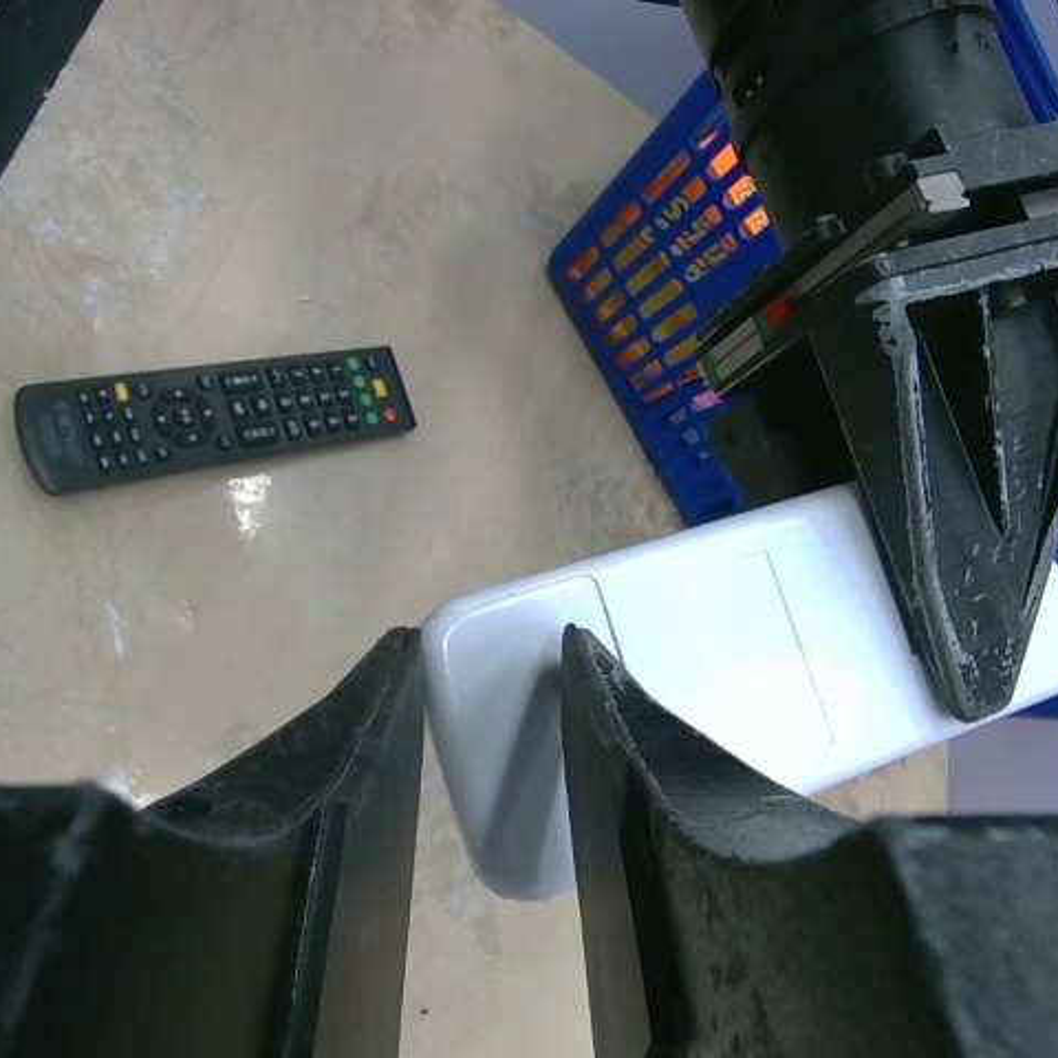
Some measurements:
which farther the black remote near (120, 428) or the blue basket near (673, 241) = blue basket
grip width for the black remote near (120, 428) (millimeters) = 44
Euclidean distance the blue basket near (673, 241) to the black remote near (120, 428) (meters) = 0.288
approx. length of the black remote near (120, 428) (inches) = 7.1
